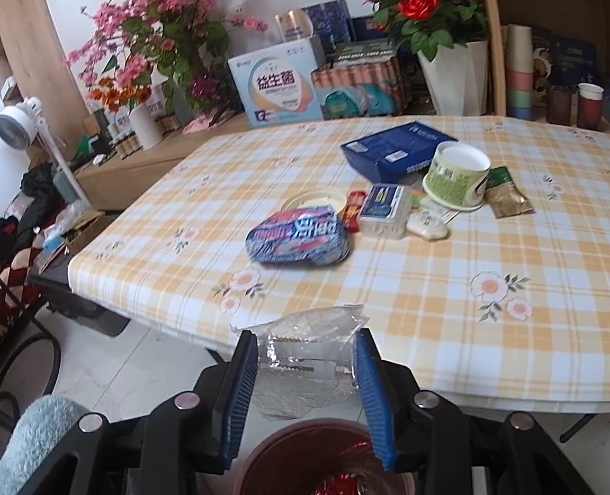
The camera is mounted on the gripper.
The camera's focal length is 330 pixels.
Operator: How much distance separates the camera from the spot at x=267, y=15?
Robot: roughly 0.953 m
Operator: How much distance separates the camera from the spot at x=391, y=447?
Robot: roughly 0.064 m
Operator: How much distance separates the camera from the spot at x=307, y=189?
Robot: roughly 0.482 m
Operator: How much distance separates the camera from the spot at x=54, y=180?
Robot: roughly 1.457 m
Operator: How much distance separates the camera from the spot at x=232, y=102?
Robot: roughly 1.157 m
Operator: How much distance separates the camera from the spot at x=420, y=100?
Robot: roughly 0.788 m
